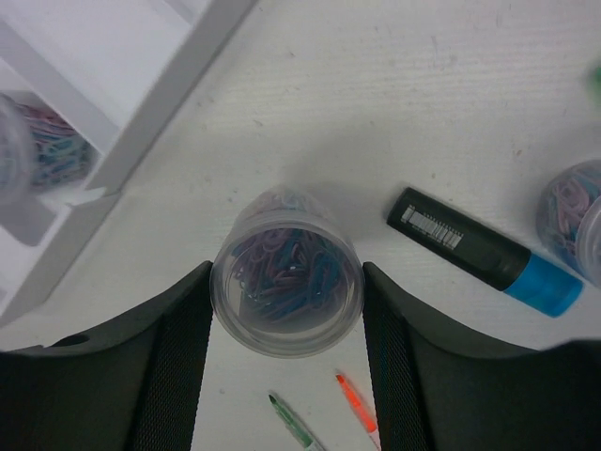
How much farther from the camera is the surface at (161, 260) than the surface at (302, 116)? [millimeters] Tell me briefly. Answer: Roughly 42 millimetres.
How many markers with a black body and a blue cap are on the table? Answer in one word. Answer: One
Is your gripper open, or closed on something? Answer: Closed on a clear container
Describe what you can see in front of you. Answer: Your two black gripper fingers are holding a clear round container of colourful paper clips above a pale surface. A black and blue marker and another container of clips are to the right, with a green-tipped and an orange-tipped pen near the bottom. At the upper left is a white divided tray with a similar clear container of clips in it.
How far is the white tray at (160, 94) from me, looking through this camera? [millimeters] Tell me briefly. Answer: Estimated at 185 millimetres.
